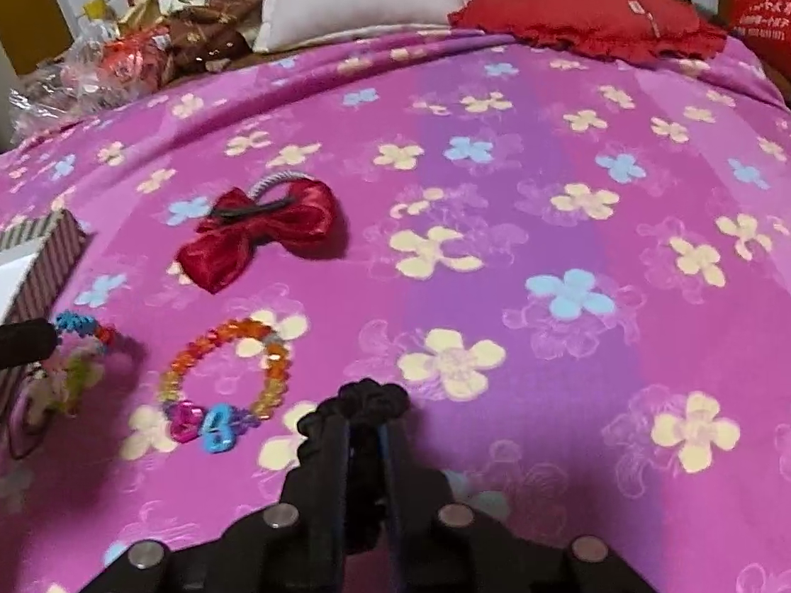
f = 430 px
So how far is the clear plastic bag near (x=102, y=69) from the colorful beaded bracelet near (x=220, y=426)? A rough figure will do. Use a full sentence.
The direct distance between the clear plastic bag near (x=102, y=69) and the colorful beaded bracelet near (x=220, y=426) works out to 37 inches.
